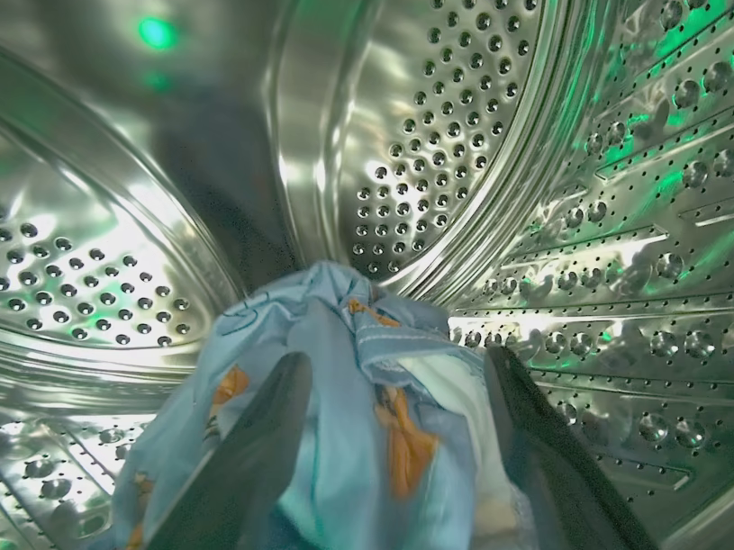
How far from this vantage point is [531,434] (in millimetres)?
77

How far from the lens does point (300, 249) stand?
0.315 m

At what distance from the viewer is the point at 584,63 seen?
0.891 feet

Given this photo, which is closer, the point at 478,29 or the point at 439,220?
the point at 478,29

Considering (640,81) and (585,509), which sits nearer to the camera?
(585,509)

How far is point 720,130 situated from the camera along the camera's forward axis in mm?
206

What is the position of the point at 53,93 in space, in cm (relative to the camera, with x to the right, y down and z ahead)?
(-16.3, -9.5, 24.1)

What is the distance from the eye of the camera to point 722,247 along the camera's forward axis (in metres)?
0.201

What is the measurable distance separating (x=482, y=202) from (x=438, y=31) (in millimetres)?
119

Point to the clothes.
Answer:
[375, 436]

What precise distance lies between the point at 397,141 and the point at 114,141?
0.166 m

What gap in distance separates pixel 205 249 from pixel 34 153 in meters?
0.104

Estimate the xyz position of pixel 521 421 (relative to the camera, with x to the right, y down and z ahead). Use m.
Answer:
(0.028, 0.027, 0.080)

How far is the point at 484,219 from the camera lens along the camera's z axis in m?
0.328

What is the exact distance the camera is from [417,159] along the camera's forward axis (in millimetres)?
307

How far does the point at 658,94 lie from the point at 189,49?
0.253 meters

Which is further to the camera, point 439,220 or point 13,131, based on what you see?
point 439,220

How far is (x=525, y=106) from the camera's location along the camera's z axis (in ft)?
0.957
